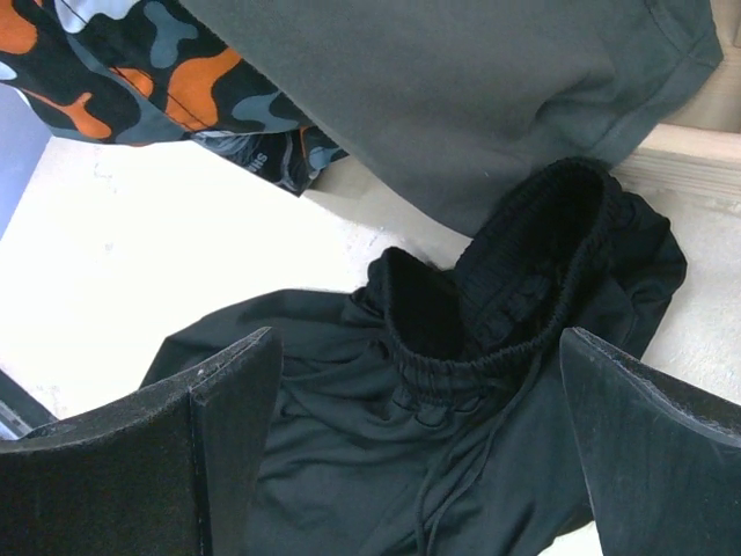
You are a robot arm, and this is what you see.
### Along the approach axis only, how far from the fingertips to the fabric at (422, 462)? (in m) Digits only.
0.028

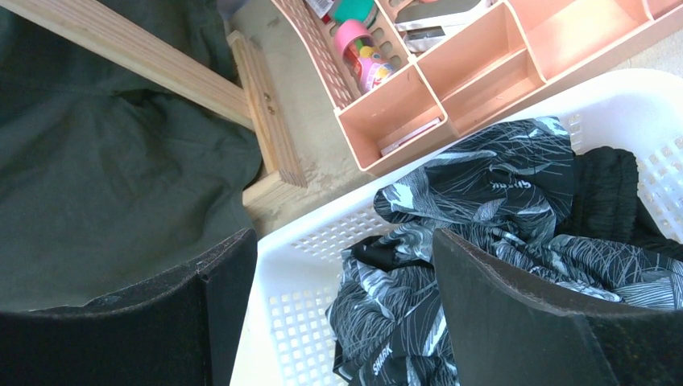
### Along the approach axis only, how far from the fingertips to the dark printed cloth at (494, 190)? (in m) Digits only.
0.071

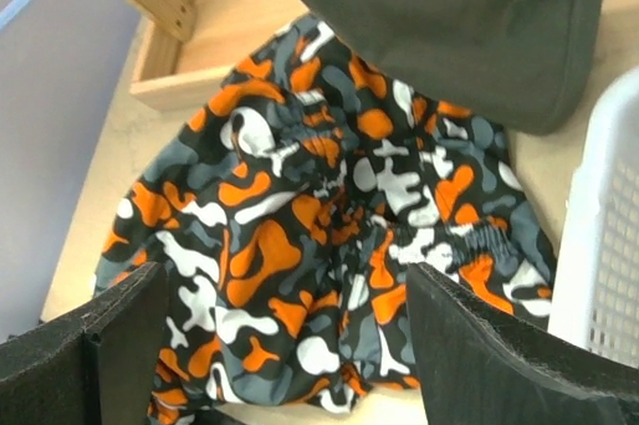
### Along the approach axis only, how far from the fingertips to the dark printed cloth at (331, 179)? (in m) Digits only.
0.210

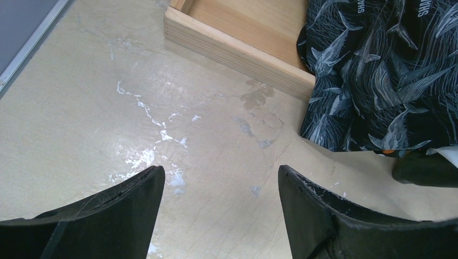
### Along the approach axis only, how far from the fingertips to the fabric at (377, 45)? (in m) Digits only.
0.167

